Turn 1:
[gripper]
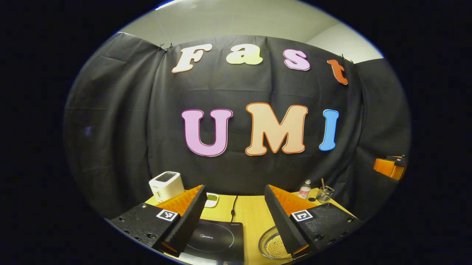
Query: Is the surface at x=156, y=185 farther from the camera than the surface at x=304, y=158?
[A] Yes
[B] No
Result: [B]
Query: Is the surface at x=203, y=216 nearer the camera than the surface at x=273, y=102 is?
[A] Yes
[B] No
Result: [A]
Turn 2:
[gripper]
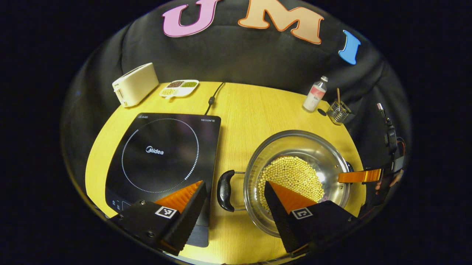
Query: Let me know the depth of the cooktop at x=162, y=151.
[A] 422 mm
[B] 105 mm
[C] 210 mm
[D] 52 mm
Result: [C]
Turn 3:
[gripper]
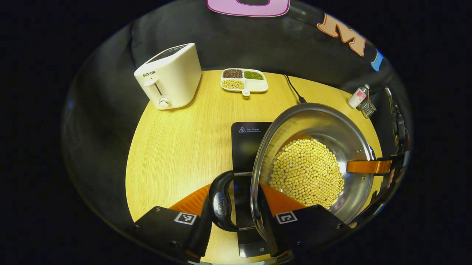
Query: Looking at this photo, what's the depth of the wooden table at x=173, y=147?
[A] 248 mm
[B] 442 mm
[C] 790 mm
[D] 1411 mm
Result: [A]
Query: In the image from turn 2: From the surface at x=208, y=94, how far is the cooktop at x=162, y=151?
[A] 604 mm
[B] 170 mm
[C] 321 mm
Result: [C]
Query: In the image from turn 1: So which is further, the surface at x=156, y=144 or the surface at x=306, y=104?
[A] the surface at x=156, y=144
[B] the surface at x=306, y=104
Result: [A]
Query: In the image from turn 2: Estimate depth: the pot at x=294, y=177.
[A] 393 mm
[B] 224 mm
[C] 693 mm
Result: [B]
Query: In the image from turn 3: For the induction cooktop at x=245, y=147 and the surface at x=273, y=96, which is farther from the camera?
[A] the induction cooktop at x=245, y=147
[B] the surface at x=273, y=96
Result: [B]
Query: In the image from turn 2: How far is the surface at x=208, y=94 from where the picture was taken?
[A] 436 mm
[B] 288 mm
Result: [A]
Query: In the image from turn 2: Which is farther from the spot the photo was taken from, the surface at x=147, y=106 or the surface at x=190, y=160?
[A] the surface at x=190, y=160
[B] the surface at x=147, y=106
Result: [B]
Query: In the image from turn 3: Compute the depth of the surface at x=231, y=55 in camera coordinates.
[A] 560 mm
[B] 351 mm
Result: [B]
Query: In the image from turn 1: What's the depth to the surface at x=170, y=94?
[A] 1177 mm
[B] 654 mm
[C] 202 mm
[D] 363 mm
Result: [B]
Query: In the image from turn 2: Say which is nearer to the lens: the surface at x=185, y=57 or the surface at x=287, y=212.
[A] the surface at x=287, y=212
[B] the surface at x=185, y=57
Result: [A]
